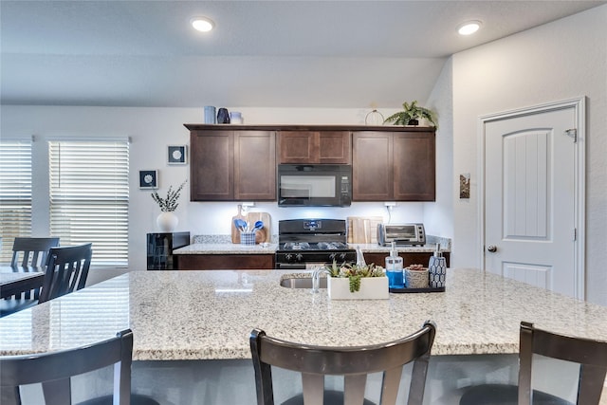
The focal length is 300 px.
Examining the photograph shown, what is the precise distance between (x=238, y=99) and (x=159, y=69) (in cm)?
83

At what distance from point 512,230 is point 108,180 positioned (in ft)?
14.0

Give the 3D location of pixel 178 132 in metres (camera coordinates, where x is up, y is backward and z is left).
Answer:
(0.83, -3.50, 1.47)

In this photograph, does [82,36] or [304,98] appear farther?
[304,98]

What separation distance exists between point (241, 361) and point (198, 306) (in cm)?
28

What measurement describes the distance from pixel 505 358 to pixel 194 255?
257 cm

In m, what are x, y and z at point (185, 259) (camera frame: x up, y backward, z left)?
(-0.56, -2.92, 1.16)

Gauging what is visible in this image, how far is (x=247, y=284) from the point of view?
1.56 meters

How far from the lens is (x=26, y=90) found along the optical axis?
3236 millimetres

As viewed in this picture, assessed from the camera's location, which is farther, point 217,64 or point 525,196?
point 217,64

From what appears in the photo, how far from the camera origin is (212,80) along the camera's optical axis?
3.17m

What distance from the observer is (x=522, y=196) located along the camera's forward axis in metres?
2.54

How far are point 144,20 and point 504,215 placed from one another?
340 centimetres

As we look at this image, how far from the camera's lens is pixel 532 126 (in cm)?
247

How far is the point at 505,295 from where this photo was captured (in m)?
1.32

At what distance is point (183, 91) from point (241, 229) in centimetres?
166

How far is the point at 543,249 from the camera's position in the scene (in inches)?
95.9

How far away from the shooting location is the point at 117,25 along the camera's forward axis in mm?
2396

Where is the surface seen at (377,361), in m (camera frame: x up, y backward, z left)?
(-0.34, -0.64, -0.16)

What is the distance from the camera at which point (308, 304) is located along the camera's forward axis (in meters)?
1.22

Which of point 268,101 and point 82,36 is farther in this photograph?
point 268,101
